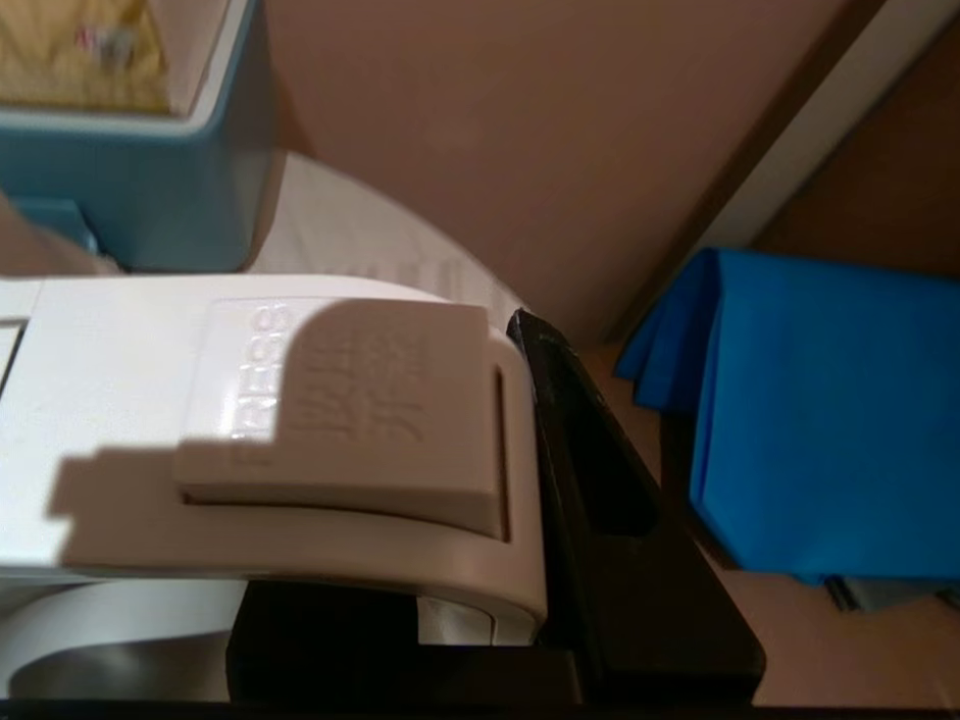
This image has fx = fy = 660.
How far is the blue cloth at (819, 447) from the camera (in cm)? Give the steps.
Real size ≈ 25.3 cm
Opposite edges: (801, 579), (845, 265)
Size in the image = √((845 − 801)² + (579 − 265)²) = 317 px
Distance = focal length × real size ÷ size in the image = 660 × 25.3 ÷ 317 = 52.7 cm
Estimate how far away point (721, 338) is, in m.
0.472
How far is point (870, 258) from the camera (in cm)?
55.9
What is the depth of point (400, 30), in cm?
37.5
